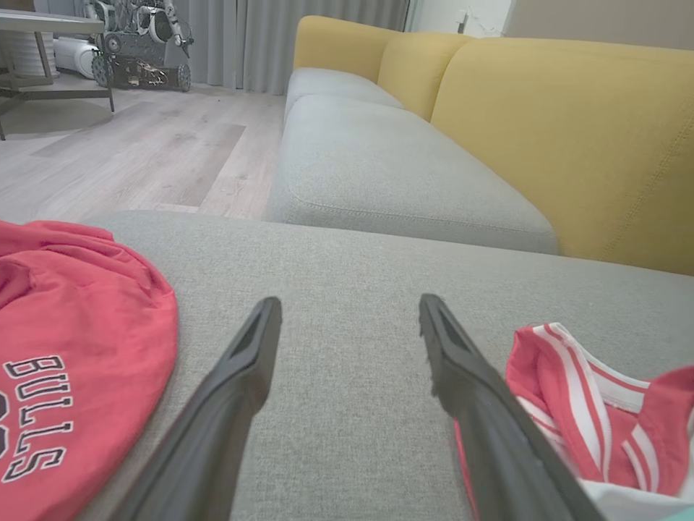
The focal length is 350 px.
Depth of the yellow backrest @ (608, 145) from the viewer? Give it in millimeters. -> 663 mm
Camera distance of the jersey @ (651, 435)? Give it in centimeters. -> 18.2 cm
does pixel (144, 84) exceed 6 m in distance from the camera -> no
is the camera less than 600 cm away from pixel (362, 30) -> yes
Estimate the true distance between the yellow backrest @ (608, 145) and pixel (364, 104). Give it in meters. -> 0.902 m
